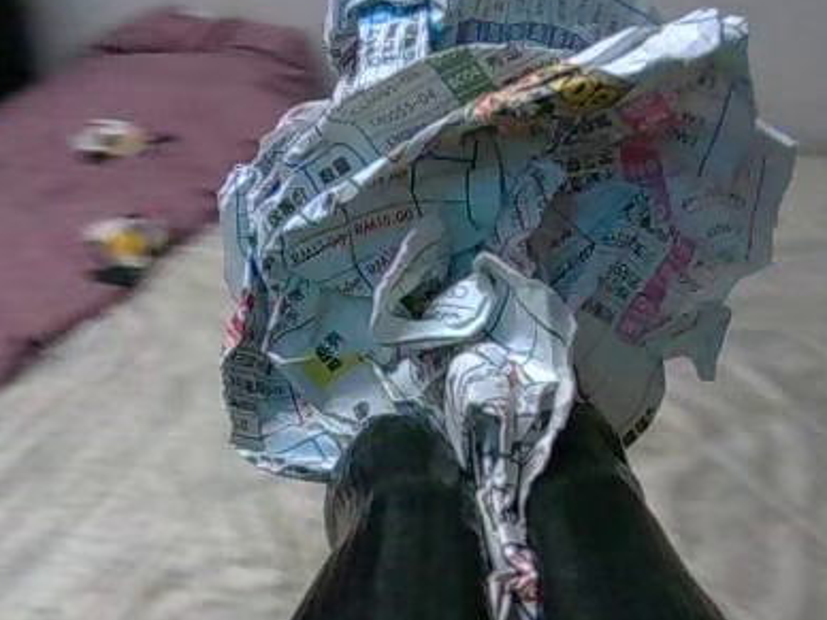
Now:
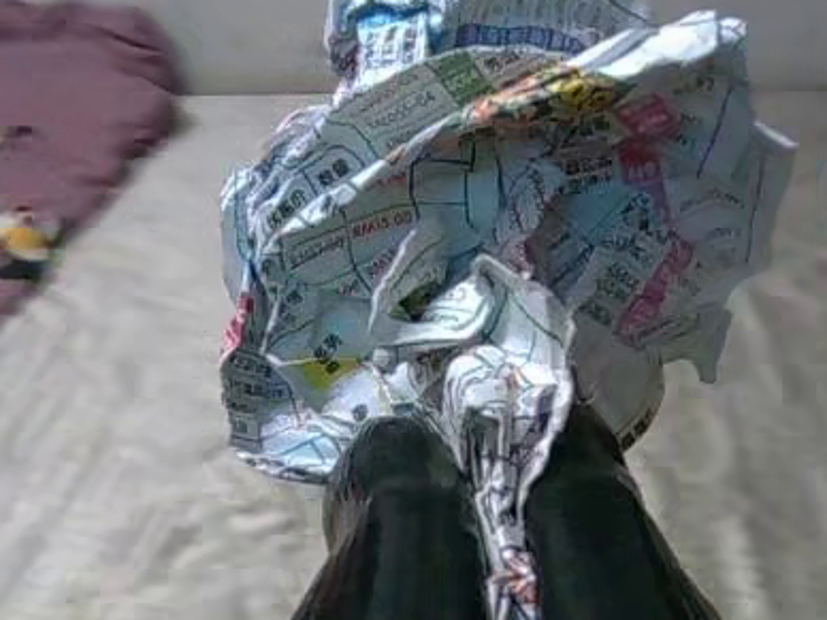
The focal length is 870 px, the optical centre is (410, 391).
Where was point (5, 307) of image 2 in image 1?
[93, 311]
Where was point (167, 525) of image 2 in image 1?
[162, 563]
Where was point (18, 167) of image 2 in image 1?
[150, 173]
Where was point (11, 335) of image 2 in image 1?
[90, 339]
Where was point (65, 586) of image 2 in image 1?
[43, 610]
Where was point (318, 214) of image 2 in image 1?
moved
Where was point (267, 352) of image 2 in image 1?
moved
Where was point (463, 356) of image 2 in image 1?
moved
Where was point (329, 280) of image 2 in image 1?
moved
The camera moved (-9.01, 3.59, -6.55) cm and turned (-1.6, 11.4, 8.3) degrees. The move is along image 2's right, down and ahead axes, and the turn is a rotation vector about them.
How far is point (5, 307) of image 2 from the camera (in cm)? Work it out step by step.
Same point in image 1: (93, 311)
Lens distortion: small
With the camera's turn undone = (93, 311) rotated by (1.6, -11.4, -8.3) degrees = (-133, 342)
Disparity in x = -133 − 5 = -138 px
Pixels from centre = -133 − 410 = -543 px
Depth = (focal length × move right − pixels from centre × move ahead) / disparity = (870 × (-9.01) − (-543) × (-6.55)) / (-138) = (-7838.7 − 3556.65) / (-138) = -11395.35 / (-138) = 82.6 cm
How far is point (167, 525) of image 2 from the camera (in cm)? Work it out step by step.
Same point in image 1: (162, 563)
Lens distortion: small
With the camera's turn undone = (162, 563) rotated by (1.6, -11.4, -8.3) degrees = (-8, 600)
Disparity in x = -8 − 167 = -175 px
Pixels from centre = -8 − 410 = -418 px
Depth = (focal length × move right − pixels from centre × move ahead) / disparity = (870 × (-9.01) − (-418) × (-6.55)) / (-175) = (-7838.7 − 2737.9) / (-175) = -10576.6 / (-175) = 60.4 cm
